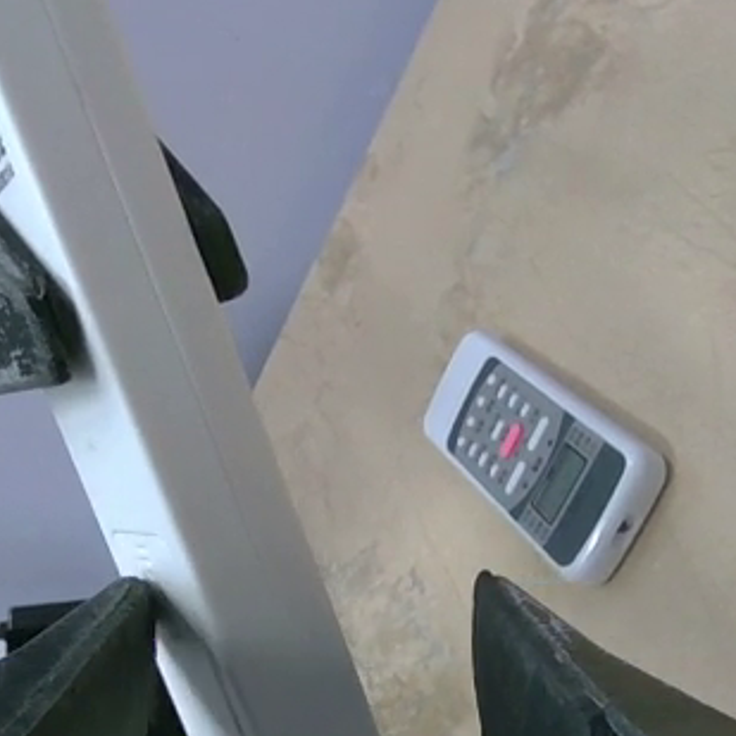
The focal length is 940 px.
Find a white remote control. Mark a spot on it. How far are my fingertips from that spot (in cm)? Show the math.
Where the fingertips would meet: pixel (310, 594), depth ~ 14.9 cm
White remote control: pixel (563, 468), depth ~ 33.7 cm
Ahead = object depth - fingertip depth = 33.7 - 14.9 = 18.8 cm
Right of the fingertips ~ 8.9 cm
Down from the fingertips ~ -2.3 cm
Distance = sqrt(ahead**2 + right**2 + down**2) = sqrt(18.8**2 + 8.9**2 + (-2.3)**2) = 20.9 cm
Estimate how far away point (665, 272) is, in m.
0.336
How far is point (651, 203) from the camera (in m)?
0.350
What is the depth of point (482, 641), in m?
0.134
